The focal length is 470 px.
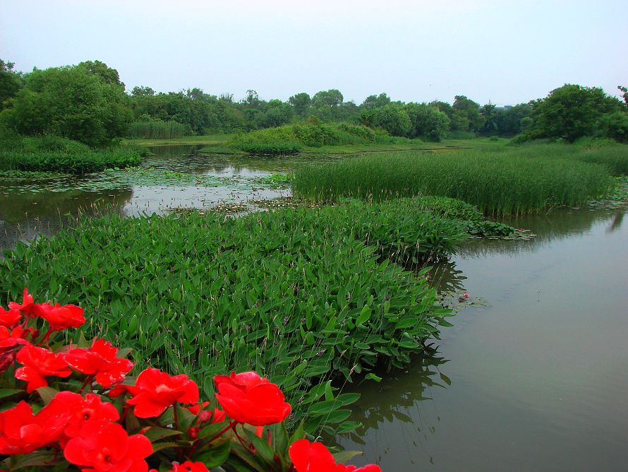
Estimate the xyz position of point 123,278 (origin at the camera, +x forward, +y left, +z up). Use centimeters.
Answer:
(330, 134, -30)

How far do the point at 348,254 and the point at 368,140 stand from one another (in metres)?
34.5

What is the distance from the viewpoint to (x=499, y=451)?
2482 millimetres

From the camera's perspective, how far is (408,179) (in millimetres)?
9422

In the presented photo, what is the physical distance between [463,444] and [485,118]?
62819 mm

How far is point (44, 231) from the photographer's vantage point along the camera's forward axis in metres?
6.92

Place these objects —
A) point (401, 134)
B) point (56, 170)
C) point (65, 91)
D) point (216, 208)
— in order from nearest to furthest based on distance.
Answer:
1. point (216, 208)
2. point (56, 170)
3. point (65, 91)
4. point (401, 134)

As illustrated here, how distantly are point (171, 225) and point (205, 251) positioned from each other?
97 cm

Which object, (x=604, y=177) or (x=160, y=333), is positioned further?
(x=604, y=177)

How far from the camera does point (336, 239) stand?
15.0ft

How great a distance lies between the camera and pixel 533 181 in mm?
9758

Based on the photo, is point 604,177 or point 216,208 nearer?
point 216,208

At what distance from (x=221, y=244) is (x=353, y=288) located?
4.72ft

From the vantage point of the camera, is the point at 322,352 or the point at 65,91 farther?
the point at 65,91

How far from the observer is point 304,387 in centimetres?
258

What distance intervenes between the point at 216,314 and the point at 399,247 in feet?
9.37

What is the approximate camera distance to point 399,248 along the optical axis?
509cm

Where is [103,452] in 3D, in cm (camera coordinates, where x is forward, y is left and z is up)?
(79, 35, -36)

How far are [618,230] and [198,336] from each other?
8538 mm

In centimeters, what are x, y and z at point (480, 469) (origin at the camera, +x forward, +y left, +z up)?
(235, -83, -116)

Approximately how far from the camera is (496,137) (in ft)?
176

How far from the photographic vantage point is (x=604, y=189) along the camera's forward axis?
12.0m

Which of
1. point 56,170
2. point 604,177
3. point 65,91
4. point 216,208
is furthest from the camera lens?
point 65,91
